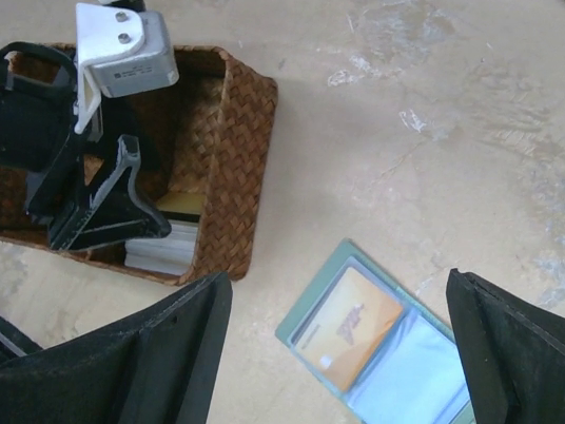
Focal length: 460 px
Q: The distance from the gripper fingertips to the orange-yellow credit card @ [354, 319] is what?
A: Approx. 23.2 cm
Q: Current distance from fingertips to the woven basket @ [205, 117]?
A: Approx. 34.8 cm
